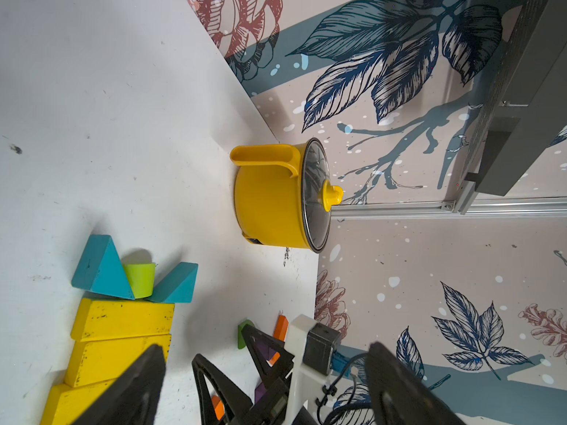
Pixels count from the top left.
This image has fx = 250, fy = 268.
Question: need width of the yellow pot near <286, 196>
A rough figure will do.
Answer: 7 inches.

